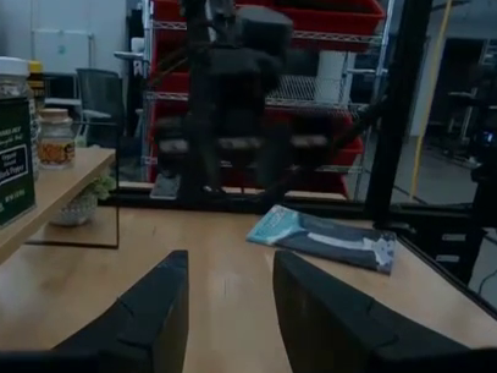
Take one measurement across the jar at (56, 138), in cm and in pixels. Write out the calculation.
Real span ≈ 3.2 cm
Opposite edges: (40, 138), (73, 138)
Span in pixels = 73 - 40 = 33 px
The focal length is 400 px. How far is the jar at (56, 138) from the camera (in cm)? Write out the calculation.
Depth = focal length * real span / span in pixels = 400 * 3.2 / 33 = 38.8 cm
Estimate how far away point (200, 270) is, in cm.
52.1
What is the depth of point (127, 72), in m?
3.978
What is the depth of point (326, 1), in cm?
178.4
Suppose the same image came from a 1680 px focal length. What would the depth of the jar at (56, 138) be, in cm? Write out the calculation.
Depth = focal length * real span / span in pixels = 1680 * 3.2 / 33 = 162.9 cm
